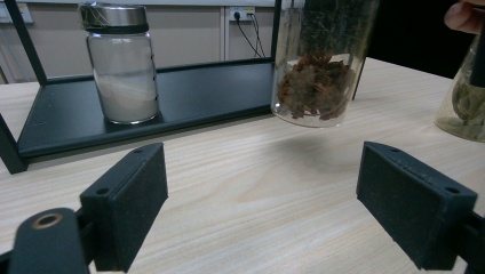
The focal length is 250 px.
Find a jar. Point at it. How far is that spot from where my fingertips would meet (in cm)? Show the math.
Where the fingertips would meet: pixel (263, 153), depth ≈ 11.4 cm
Jar: pixel (114, 25), depth ≈ 20.8 cm
Forward = object depth − fingertip depth = 20.8 − 11.4 = 9.4 cm
Right of the fingertips ≈ -11.7 cm
Down from the fingertips ≈ -10.2 cm
Straight-line distance = √(forward² + right² + down²) = √(9.4² + (-11.7)² + (-10.2)²) = 18.1 cm
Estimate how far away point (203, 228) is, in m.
0.157
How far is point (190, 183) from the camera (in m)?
0.194
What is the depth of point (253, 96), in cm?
33.2
